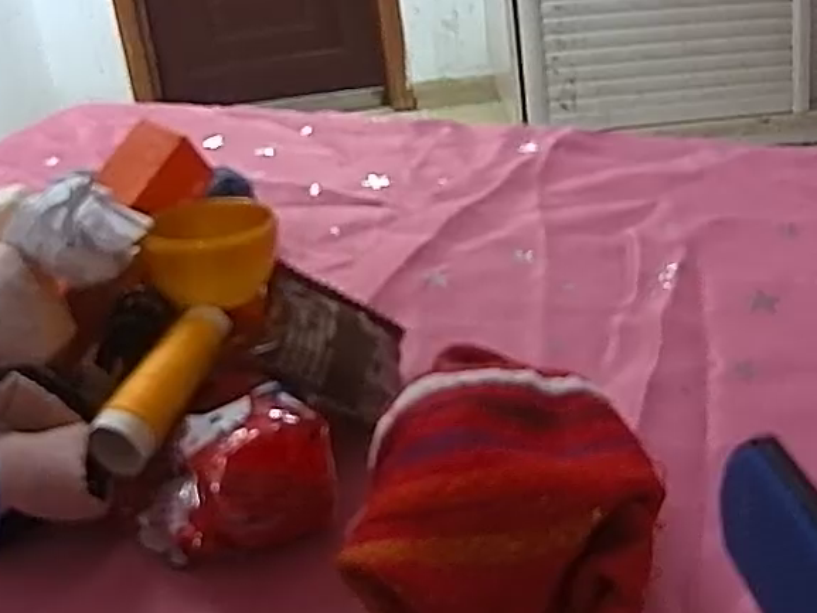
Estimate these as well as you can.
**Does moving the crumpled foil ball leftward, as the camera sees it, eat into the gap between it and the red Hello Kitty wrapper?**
No.

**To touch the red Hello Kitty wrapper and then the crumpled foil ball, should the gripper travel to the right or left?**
Left.

